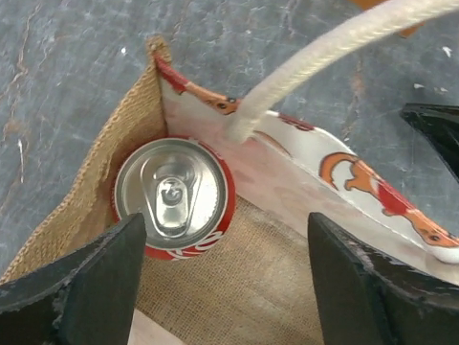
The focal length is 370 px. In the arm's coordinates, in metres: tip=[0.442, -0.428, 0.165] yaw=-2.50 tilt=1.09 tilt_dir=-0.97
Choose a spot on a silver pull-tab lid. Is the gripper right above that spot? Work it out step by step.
Silver pull-tab lid: pixel (170, 180)
Spot straight below the gripper: (219, 224)
Gap right in the picture ≈ -0.024 m
Gap up in the picture ≈ 0.020 m
Picture right, in the arm's axes = (cos(yaw), sin(yaw)) = (cos(-2.50), sin(-2.50)) = (-0.801, -0.598)
Picture up, in the arm's axes = (-sin(yaw), cos(yaw)) = (0.598, -0.801)
Move = gap right × picture right + gap up × picture up = -0.024 × (-0.801, -0.598) + 0.020 × (0.598, -0.801) = (0.031, -0.002) m
New position = tip + move = (0.442, -0.428) + (0.031, -0.002) = (0.473, -0.430) m
Distance to move = √(0.031² + (-0.002)²) = 0.031 m
Lined up (within 0.02 m)? 0.031 ≥ 0.02, so no
